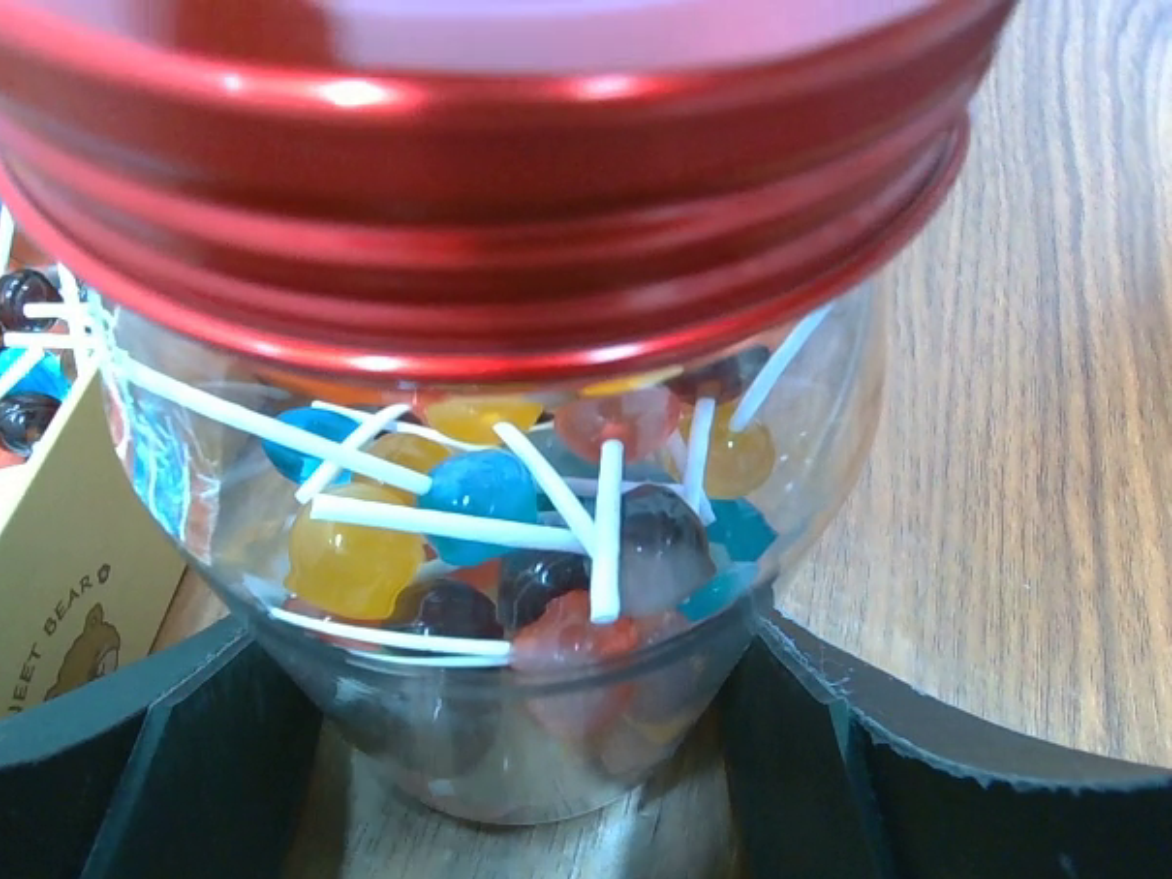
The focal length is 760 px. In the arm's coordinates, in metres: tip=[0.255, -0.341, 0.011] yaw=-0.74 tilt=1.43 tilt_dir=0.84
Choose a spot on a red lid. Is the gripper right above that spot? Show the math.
Red lid: pixel (322, 217)
Spot straight below the gripper: (525, 608)
Gap right in the image ≈ -0.003 m
Gap up in the image ≈ -0.026 m, after correcting for the viewing angle (in raw pixels, the point is above the landing spot)
Image right, in the arm's axes = (cos(yaw), sin(yaw)) = (cos(-0.74), sin(-0.74)) = (0.738, -0.674)
Image up, in the arm's axes = (-sin(yaw), cos(yaw)) = (0.674, 0.738)
Move = gap right × image right + gap up × image up = -0.003 × (0.738, -0.674) + (-0.026) × (0.674, 0.738) = (-0.020, -0.017) m
New position = tip + move = (0.255, -0.341) + (-0.020, -0.017) = (0.235, -0.358) m
Distance to move = √((-0.020)² + (-0.017)²) = 0.026 m
Lined up (within 0.02 m)? 0.026 ≥ 0.02, so no
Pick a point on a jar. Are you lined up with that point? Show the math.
Jar: pixel (494, 366)
Spot straight below the gripper: (525, 608)
Gap right in the image ≈ 0.007 m, after correcting for the viewing angle (in raw pixels, the point is left of the landing spot)
Gap up in the image ≈ -0.028 m, after correcting for the viewing angle (in raw pixels, the point is above the landing spot)
Image right, in the arm's axes = (cos(yaw), sin(yaw)) = (cos(-0.74), sin(-0.74)) = (0.738, -0.674)
Image up, in the arm's axes = (-sin(yaw), cos(yaw)) = (0.674, 0.738)
Move = gap right × image right + gap up × image up = 0.007 × (0.738, -0.674) + (-0.028) × (0.674, 0.738) = (-0.014, -0.025) m
New position = tip + move = (0.255, -0.341) + (-0.014, -0.025) = (0.241, -0.366) m
Distance to move = √((-0.014)² + (-0.025)²) = 0.029 m
Lined up (within 0.02 m)? 0.029 ≥ 0.02, so no
